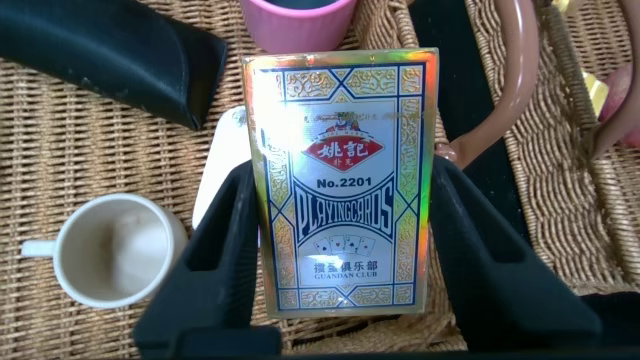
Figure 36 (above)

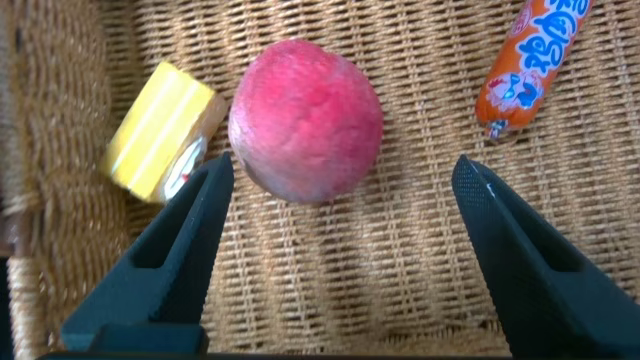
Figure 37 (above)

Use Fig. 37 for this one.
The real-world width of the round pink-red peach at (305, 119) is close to 6.2 cm.
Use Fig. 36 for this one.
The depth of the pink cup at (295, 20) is 19.6 cm.
